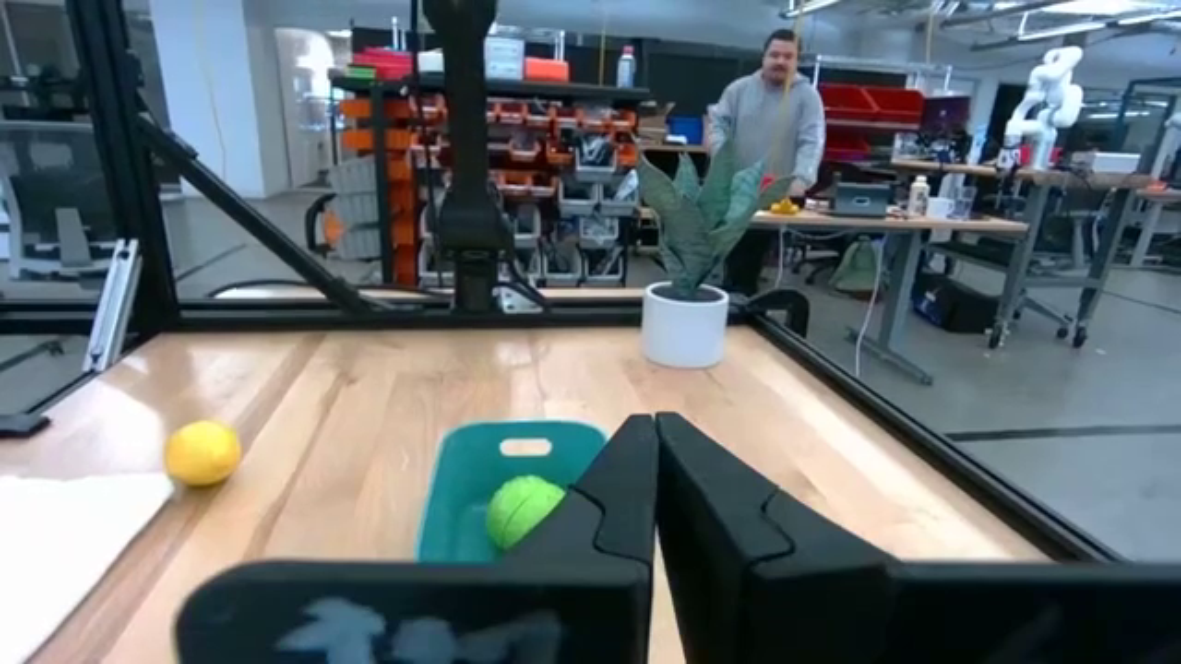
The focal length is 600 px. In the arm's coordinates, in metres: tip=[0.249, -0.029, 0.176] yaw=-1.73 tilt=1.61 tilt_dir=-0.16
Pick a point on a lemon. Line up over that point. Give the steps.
Lemon: at (203, 450)
Going straight down, the gripper lands: below the image
Offset right in the image ≈ -0.262 m
Offset up in the image ≈ 0.251 m
Image right, in the arm's axes = (cos(yaw), sin(yaw)) = (cos(-1.73), sin(-1.73)) = (-0.159, -0.987)
Image up, in the arm's axes = (-sin(yaw), cos(yaw)) = (0.987, -0.159)
Move = offset right * image right + offset up * image up = -0.262 * (-0.159, -0.987) + 0.251 * (0.987, -0.159) = (0.289, 0.219) m
Goal = tip + move = (0.249, -0.029) + (0.289, 0.219) = (0.538, 0.190) m
Length of the move = sqrt(0.289^2 + 0.219^2) = 0.363 m
Lined up to begin with (within 0.02 m)? 0.363 >= 0.02, so no
